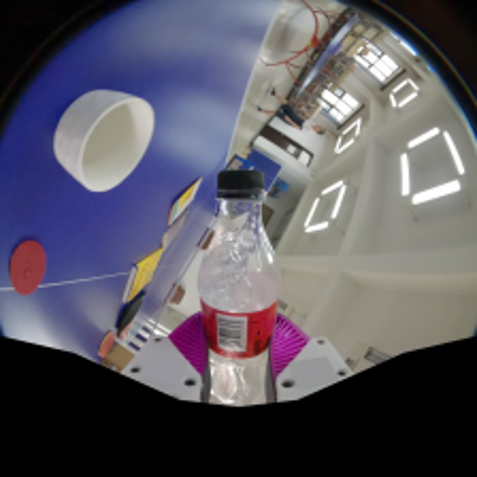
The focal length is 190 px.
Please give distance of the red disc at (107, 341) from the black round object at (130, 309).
22.1 centimetres
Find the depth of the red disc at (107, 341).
55.4 centimetres or so.
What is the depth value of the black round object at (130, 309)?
Its depth is about 73.7 centimetres.
